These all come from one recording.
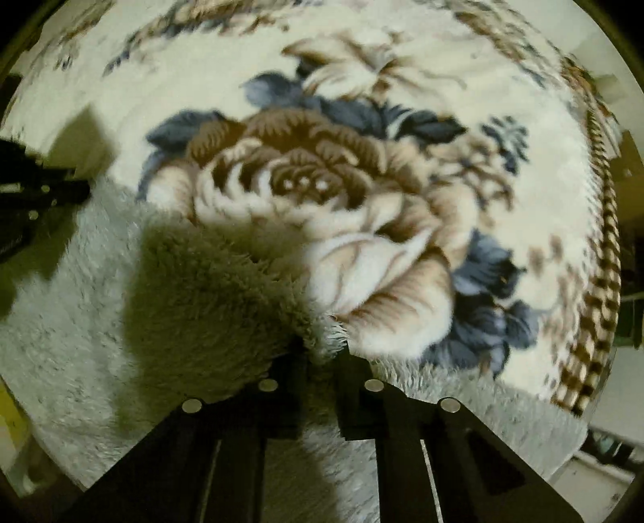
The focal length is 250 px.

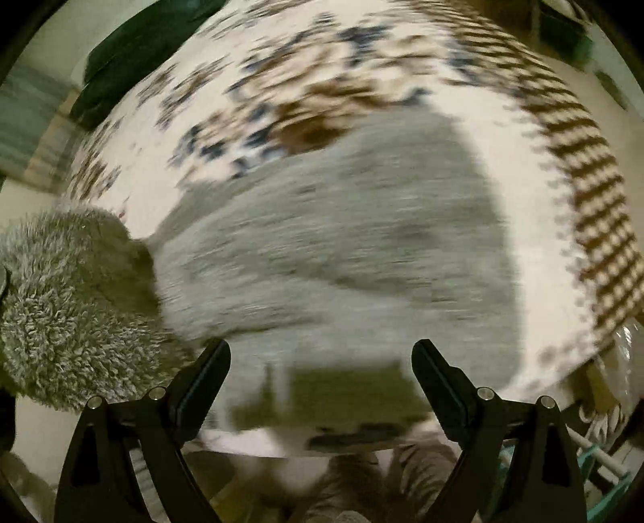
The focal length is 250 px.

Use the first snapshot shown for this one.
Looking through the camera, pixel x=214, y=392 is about 7.5 centimetres away.
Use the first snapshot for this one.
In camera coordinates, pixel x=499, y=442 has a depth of 4.3 centimetres.
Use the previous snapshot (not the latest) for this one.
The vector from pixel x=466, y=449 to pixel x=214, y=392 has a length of 8.2 centimetres.
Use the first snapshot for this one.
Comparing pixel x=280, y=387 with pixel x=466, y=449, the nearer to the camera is pixel x=466, y=449.
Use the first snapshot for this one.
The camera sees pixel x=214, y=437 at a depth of 5.4 centimetres.
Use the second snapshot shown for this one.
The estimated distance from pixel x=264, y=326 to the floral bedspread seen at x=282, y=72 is 32.4 centimetres.
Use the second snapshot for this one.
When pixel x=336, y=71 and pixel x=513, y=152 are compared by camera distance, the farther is pixel x=336, y=71.
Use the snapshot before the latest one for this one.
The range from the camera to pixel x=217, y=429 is 5.4 centimetres.
